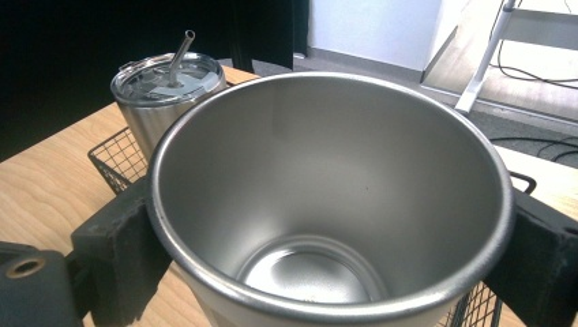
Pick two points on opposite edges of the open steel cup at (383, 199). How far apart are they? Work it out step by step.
True size ≈ 7.8 cm
Endpoints: (150, 199), (511, 199)
Apparent size = 511 − 150 = 361 px
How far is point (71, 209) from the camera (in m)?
0.361
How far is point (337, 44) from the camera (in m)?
1.945
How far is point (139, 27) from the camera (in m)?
0.997
